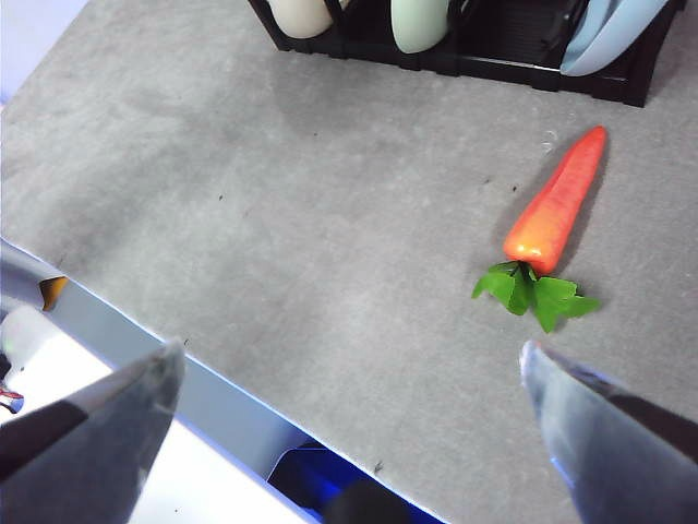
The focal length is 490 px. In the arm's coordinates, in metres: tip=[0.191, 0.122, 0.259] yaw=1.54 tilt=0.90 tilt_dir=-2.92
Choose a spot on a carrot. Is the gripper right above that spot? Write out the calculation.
Carrot: at (537, 239)
Going straight down, the gripper lands at: (461, 461)
Gap right in the image ≈ 0.072 m
Gap up in the image ≈ 0.141 m
Image right, in the arm's axes = (cos(yaw), sin(yaw)) = (cos(1.54), sin(1.54)) = (0.031, 1.000)
Image up, in the arm's axes = (-sin(yaw), cos(yaw)) = (-1.000, 0.031)
Move = gap right * image right + gap up * image up = 0.072 * (0.031, 1.000) + 0.141 * (-1.000, 0.031) = (-0.139, 0.076) m
Target = tip + move = (0.191, 0.122) + (-0.139, 0.076) = (0.052, 0.198) m
Distance to move = sqrt((-0.139)^2 + 0.076^2) = 0.158 m
Lined up (within 0.02 m)? 0.158 >= 0.02, so no
